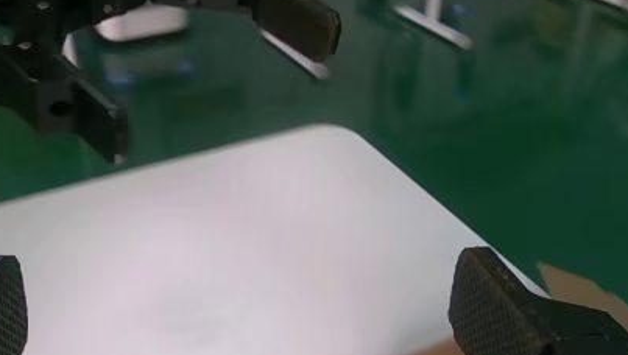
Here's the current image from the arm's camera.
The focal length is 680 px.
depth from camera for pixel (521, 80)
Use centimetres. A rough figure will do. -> That's 264 cm.
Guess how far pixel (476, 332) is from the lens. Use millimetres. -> 145 mm from the camera.
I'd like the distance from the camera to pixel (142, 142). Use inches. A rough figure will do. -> 85 in or so.
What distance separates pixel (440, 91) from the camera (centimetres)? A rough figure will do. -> About 253 cm from the camera.
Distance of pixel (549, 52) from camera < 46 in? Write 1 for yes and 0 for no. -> 0
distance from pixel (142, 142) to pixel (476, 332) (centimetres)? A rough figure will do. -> Looks like 211 cm.
